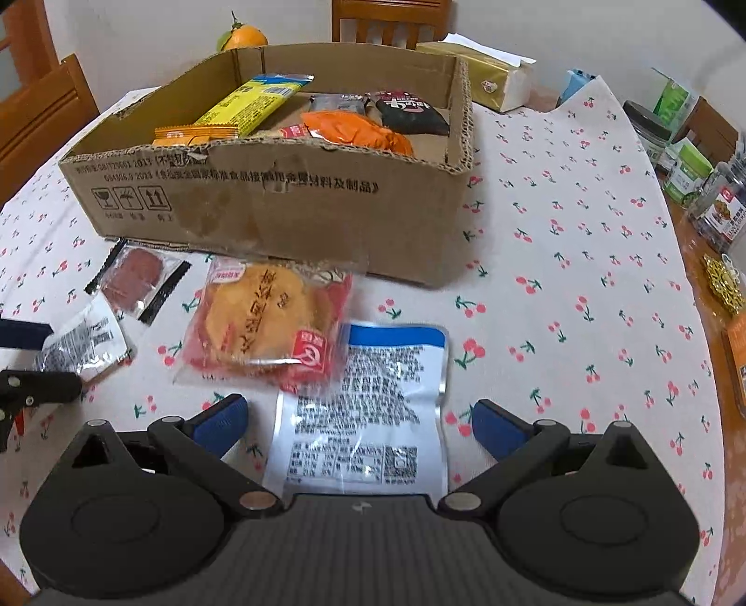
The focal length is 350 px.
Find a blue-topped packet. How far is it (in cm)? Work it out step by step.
Location: (373, 410)
Endpoints: (280, 408), (441, 411)
Size in pixels = √((441 - 280)² + (411 - 408)²) = 161 px
Real size ≈ 7.0 cm
Depth = focal length · real size / size in pixels = 350 · 7.0 / 161 = 15.2 cm
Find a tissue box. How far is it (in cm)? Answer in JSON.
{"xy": [494, 79], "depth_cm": 30.2}
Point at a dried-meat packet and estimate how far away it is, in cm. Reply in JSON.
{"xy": [135, 280], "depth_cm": 18.1}
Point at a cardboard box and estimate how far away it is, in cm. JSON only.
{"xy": [289, 205], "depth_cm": 15.4}
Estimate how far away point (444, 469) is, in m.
0.131
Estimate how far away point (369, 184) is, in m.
0.136
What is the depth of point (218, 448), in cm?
10.3
